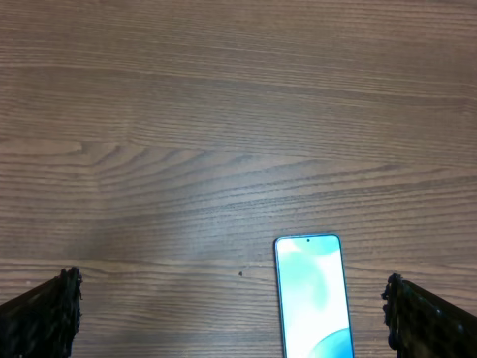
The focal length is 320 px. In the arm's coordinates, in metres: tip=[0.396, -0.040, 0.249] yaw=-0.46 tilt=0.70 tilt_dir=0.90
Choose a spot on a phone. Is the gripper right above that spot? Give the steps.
Phone: at (311, 284)
Spot straight below the gripper: (192, 265)
Gap right in the image ≈ 0.127 m
Gap up in the image ≈ -0.021 m
Image right, in the arm's axes = (cos(yaw), sin(yaw)) = (cos(-0.46), sin(-0.46)) = (0.896, -0.444)
Image up, in the arm's axes = (-sin(yaw), cos(yaw)) = (0.444, 0.896)
Move = gap right × image right + gap up × image up = 0.127 × (0.896, -0.444) + (-0.021) × (0.444, 0.896) = (0.104, -0.075) m
New position = tip + move = (0.396, -0.040) + (0.104, -0.075) = (0.500, -0.115) m
Length of the move = √(0.104² + (-0.075)²) = 0.128 m
Lined up (within 0.02 m)? 0.128 ≥ 0.02, so no
